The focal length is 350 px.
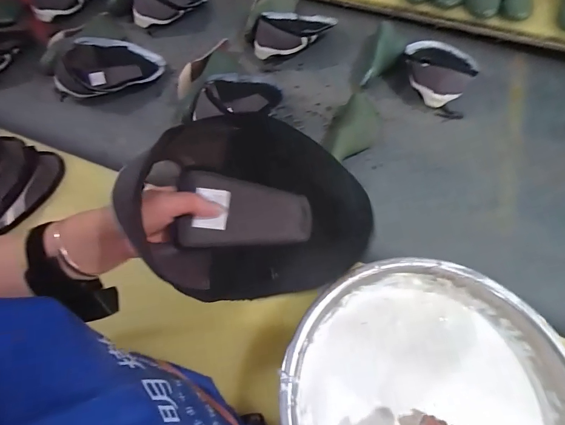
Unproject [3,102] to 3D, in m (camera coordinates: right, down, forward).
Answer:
(-0.685, -0.268, 0.865)

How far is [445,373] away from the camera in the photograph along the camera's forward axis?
1.460ft

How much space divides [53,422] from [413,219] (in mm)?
646

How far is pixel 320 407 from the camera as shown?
16.75 inches

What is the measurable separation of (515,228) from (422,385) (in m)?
0.410

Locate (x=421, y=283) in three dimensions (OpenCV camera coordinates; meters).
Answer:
(0.190, 0.097, 0.484)

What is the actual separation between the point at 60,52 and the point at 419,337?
3.051ft

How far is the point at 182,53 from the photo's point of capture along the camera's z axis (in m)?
0.979

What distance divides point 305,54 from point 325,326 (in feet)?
2.334

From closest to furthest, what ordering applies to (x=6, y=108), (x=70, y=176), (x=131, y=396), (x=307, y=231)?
(x=131, y=396), (x=307, y=231), (x=70, y=176), (x=6, y=108)

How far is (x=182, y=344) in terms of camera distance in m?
0.515

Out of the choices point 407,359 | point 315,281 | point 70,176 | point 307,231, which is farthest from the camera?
point 70,176

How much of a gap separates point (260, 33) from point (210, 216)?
2.246 feet

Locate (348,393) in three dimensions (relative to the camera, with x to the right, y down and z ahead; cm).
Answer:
(8.2, 22.3, 43.4)

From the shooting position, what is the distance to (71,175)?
2.250 ft

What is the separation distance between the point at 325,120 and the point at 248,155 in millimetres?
499

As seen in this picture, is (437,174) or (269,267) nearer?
(269,267)

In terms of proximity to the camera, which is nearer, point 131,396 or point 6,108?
point 131,396

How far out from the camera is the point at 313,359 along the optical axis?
451 millimetres

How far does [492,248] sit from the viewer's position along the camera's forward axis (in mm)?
667

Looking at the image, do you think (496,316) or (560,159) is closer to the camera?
(496,316)

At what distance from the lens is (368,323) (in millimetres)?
474

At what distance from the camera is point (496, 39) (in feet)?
3.009
